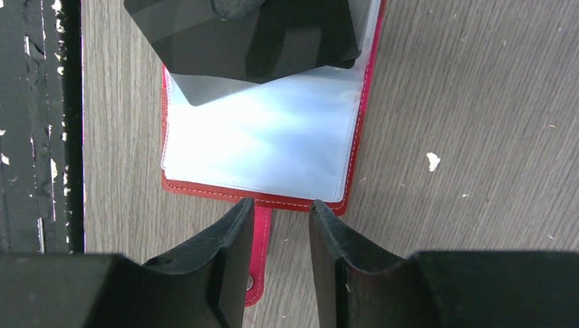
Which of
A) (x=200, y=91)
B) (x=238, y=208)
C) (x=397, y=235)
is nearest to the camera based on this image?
(x=238, y=208)

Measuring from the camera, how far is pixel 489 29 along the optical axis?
0.14 meters

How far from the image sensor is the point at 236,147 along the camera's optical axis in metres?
0.16

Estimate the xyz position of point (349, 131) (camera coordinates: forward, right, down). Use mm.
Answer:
(152, 30, -16)

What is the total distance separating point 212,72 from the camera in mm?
140

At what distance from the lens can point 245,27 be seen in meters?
0.13

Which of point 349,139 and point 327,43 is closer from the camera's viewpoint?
point 327,43

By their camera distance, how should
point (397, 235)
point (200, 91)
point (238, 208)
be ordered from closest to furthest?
point (238, 208), point (200, 91), point (397, 235)

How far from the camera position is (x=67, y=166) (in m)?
0.17

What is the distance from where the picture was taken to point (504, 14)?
0.459 feet

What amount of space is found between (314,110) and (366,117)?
2.8 cm

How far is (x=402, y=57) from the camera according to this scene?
0.15 m

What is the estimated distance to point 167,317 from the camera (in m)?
0.05

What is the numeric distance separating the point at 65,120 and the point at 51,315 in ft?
0.57

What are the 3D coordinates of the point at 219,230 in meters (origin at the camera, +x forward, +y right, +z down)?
(0.100, -0.023, 0.022)

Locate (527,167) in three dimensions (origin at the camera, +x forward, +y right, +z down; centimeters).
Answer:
(15.9, 12.5, 0.2)

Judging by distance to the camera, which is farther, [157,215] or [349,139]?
[157,215]

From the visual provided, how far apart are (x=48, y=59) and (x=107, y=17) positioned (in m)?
0.04

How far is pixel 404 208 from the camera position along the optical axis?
0.555ft

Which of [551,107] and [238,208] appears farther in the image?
[551,107]

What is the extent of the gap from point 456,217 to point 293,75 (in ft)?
0.39

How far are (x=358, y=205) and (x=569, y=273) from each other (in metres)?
0.14

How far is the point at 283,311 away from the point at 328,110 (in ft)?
0.43
